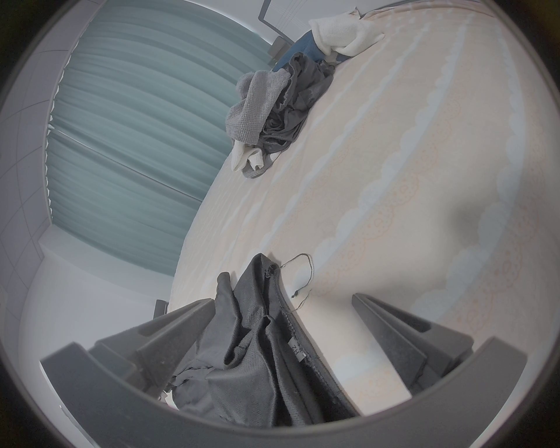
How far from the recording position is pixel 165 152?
1174 millimetres

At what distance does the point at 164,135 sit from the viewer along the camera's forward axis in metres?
1.08

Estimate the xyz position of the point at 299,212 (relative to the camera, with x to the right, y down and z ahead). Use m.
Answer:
(0.020, -0.012, 0.158)

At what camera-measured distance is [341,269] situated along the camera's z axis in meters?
0.10

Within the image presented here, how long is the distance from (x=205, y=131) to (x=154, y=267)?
2179 millimetres

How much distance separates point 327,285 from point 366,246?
0.04 meters

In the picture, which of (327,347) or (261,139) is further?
(261,139)

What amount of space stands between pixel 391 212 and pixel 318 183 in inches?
3.17

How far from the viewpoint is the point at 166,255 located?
1.90 m

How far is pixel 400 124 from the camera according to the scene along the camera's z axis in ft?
0.30

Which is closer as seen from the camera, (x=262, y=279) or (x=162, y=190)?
(x=262, y=279)

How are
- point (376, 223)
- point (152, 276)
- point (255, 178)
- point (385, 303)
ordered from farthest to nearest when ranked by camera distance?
point (152, 276)
point (255, 178)
point (376, 223)
point (385, 303)

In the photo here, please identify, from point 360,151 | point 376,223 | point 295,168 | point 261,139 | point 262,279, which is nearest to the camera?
point 376,223

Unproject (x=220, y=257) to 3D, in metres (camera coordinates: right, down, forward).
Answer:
(-0.120, 0.068, 0.294)

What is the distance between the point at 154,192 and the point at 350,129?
191.9 cm

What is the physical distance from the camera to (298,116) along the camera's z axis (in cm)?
22.9

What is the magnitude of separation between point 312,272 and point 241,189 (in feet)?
0.98

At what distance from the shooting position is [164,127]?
103.5cm

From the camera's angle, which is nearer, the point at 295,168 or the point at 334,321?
the point at 334,321

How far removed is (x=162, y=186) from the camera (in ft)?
4.44

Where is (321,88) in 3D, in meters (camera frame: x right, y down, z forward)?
(0.078, -0.254, 0.219)

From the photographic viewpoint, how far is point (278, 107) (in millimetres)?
213

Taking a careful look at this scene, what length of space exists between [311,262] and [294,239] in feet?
0.11
